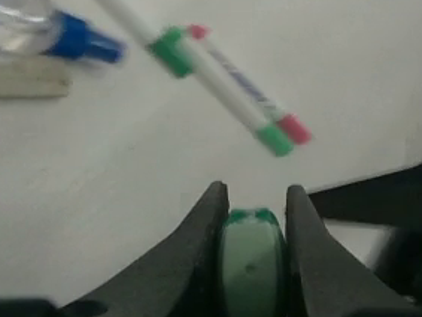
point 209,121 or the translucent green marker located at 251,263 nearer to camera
In this photo, of point 209,121 and the translucent green marker located at 251,263, the one closer to the camera is the translucent green marker located at 251,263.
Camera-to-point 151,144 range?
Seen from the camera, point 151,144 lies at a depth of 350 mm.
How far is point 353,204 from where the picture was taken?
Looking through the camera, point 353,204 is about 182 mm away.
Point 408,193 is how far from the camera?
By my estimate, point 408,193 is 176 mm from the camera.
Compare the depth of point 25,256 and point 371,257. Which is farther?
Of the two, point 25,256 and point 371,257, the farther is point 371,257.
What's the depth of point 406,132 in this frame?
Measured from the camera, point 406,132 is 534 mm away.
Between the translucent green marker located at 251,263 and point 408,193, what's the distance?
The estimated distance from point 408,193 to the translucent green marker located at 251,263 is 73 mm.
